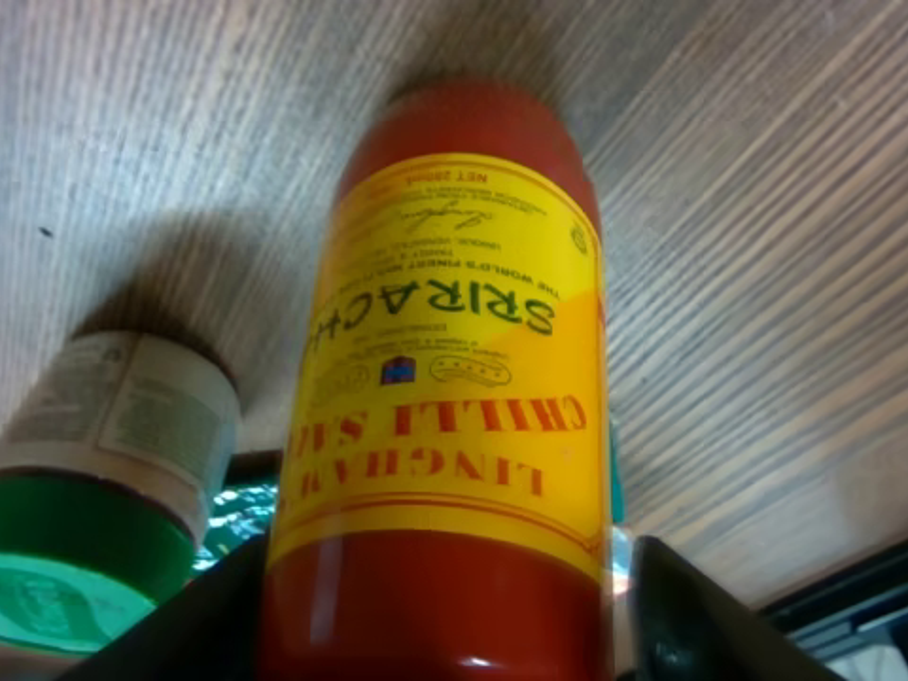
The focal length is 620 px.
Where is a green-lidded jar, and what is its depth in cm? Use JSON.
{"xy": [59, 551], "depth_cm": 15.1}
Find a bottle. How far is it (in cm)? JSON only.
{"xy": [434, 574], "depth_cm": 7.1}
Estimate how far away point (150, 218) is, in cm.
18.0
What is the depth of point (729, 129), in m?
0.162
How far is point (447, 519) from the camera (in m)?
0.075
